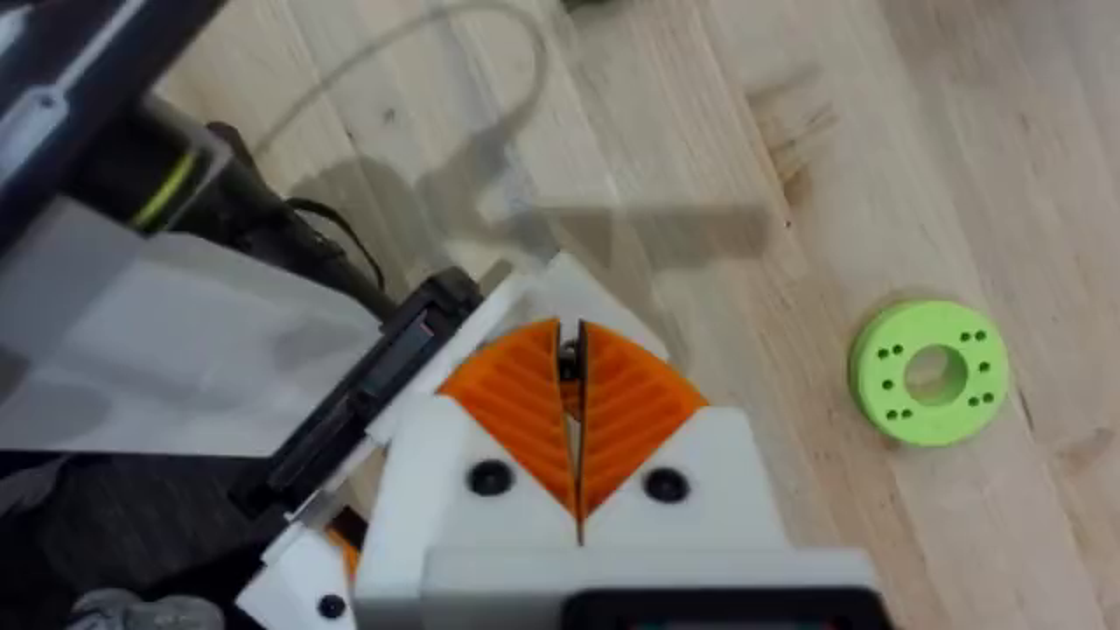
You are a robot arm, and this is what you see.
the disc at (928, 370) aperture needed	3.6 inches
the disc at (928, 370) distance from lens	15.6 inches
